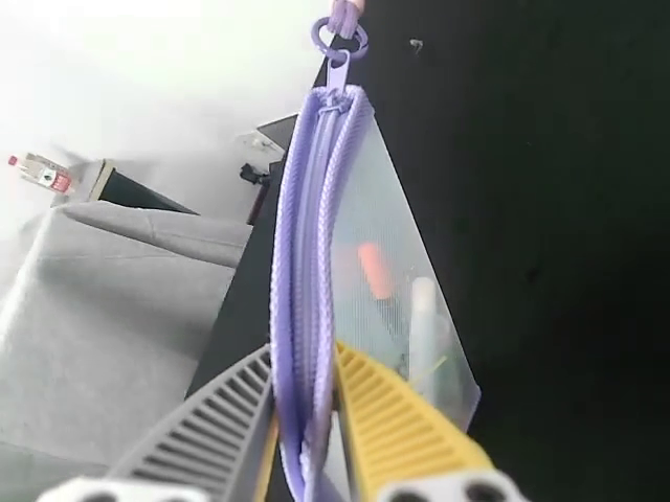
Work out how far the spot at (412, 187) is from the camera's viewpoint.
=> Approximately 18 inches.
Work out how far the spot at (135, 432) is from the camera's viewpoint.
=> Approximately 25 inches.
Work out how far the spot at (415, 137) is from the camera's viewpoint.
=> Approximately 19 inches.
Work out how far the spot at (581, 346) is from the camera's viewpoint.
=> Approximately 11 inches.
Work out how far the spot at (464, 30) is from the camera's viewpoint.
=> Approximately 20 inches.
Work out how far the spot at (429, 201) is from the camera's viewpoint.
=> Approximately 17 inches.
